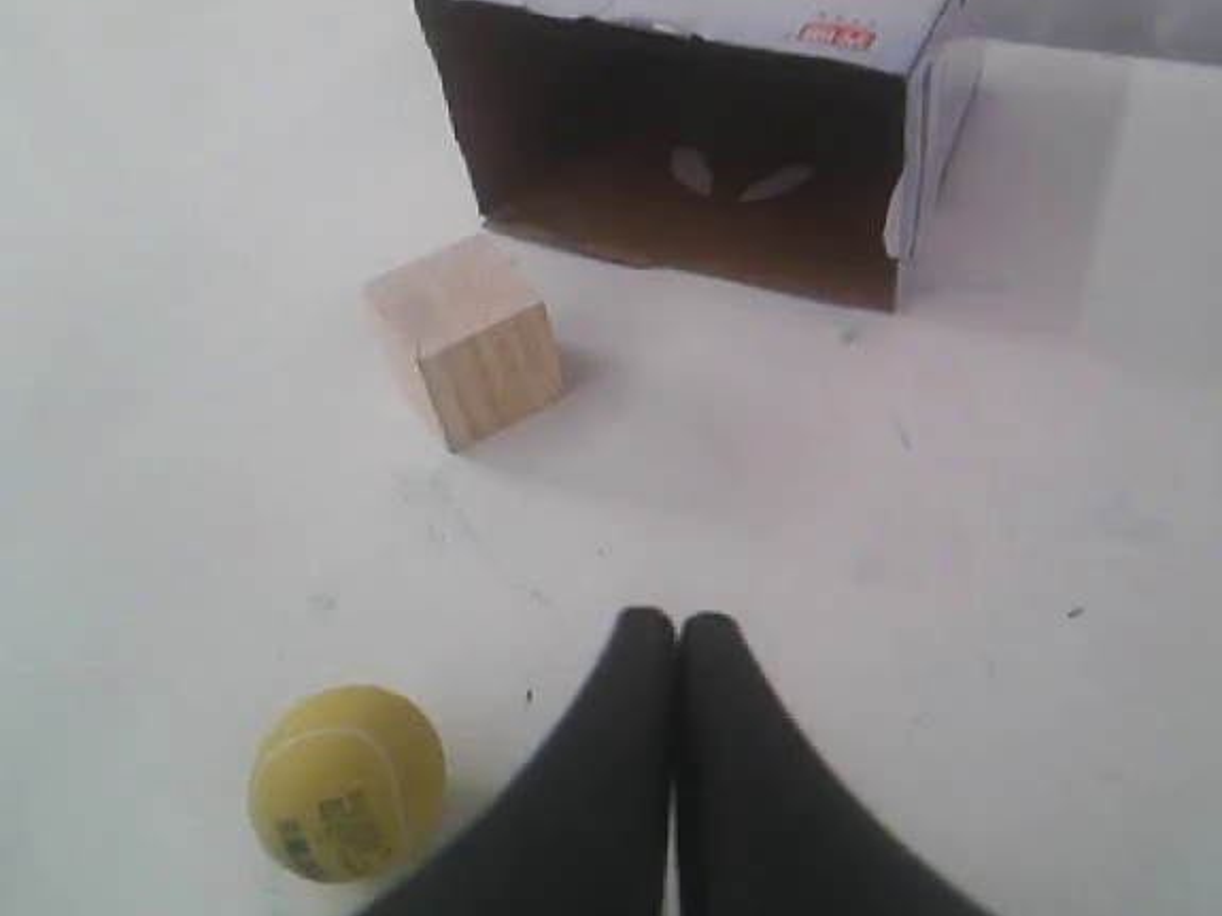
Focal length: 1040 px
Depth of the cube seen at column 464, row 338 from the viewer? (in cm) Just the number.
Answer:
42.8
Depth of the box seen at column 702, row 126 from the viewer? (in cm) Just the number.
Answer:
63.0
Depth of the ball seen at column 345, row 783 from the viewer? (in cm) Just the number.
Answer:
30.9
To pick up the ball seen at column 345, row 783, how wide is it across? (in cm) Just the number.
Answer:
5.8
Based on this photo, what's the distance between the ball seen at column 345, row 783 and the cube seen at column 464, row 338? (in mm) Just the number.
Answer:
183
